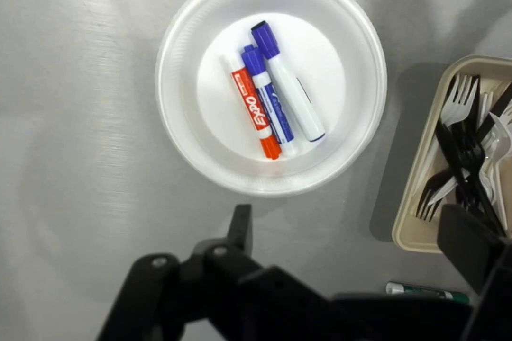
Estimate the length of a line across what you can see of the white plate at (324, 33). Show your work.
Physical size ≈ 22.3 cm
Edges: (157, 98), (385, 98)
Size in pixels = 385 - 157 = 228 px
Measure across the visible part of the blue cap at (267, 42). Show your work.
Physical size ≈ 3.2 cm
Edges: (258, 24), (274, 56)
Size in pixels = √((274 - 258)² + (56 - 24)²) = 36 px
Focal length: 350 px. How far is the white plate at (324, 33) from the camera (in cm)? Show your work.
Depth = focal length · physical size / size in pixels = 350 · 22.3 / 228 = 34.2 cm
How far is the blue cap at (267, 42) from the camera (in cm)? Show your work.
Depth = focal length · physical size / size in pixels = 350 · 3.2 / 36 = 31.1 cm
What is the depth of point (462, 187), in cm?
38.7
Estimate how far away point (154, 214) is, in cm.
42.4
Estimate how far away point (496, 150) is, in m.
0.37
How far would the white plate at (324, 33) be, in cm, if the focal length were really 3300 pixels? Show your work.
Depth = focal length · physical size / size in pixels = 3300 · 22.3 / 228 = 322.8 cm
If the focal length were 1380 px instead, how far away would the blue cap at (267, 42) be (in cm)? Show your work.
Depth = focal length · physical size / size in pixels = 1380 · 3.2 / 36 = 122.7 cm
